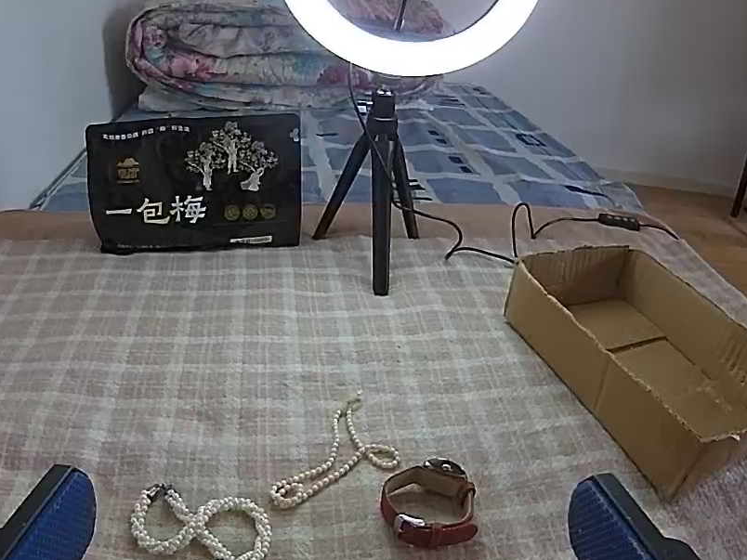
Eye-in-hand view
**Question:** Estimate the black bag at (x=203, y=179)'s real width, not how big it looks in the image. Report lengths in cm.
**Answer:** About 14.4 cm

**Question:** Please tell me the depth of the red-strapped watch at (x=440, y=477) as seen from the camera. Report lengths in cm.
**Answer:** About 35.5 cm

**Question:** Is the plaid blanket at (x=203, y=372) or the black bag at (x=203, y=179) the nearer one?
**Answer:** The plaid blanket

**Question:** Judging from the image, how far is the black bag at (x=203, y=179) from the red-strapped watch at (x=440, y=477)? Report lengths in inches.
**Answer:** About 16.0 in

